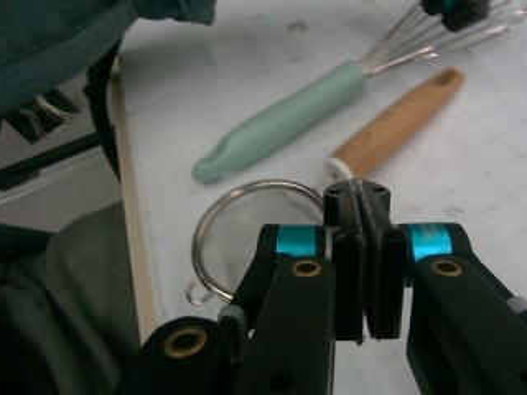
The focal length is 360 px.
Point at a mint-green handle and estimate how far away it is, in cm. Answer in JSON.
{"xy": [274, 127], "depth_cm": 23.0}
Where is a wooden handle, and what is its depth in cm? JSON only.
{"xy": [373, 144], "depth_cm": 19.6}
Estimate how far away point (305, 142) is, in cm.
24.0
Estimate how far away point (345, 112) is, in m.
0.251
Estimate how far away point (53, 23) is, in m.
0.243
